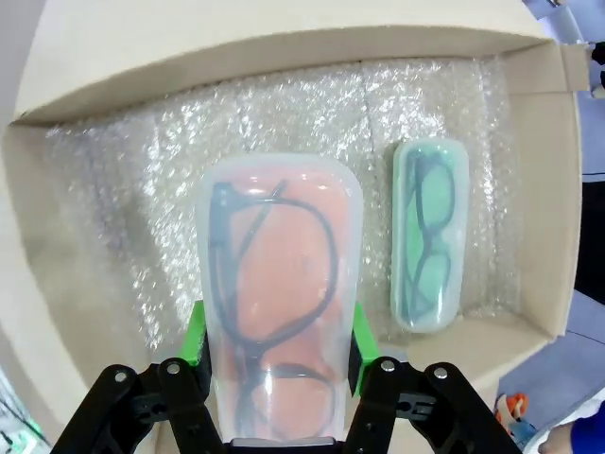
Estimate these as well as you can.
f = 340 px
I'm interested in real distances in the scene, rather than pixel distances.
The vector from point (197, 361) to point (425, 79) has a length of 261mm.
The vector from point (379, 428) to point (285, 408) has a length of 63mm.
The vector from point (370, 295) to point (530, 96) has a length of 218mm.
